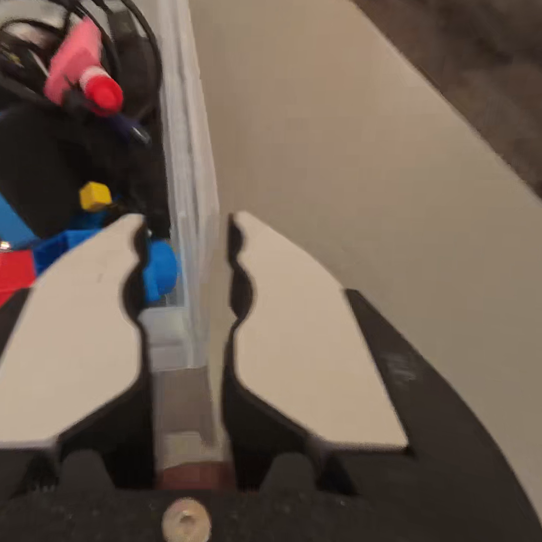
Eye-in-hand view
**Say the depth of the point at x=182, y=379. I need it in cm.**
Roughly 17.5 centimeters

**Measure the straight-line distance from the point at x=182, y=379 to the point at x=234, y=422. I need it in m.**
Roughly 0.105 meters

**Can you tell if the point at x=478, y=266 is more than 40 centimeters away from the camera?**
No

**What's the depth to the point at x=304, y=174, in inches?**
Roughly 9.6 inches

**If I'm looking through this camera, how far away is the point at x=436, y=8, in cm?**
Roughly 168.3 centimeters

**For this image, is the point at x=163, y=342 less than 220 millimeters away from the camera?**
Yes

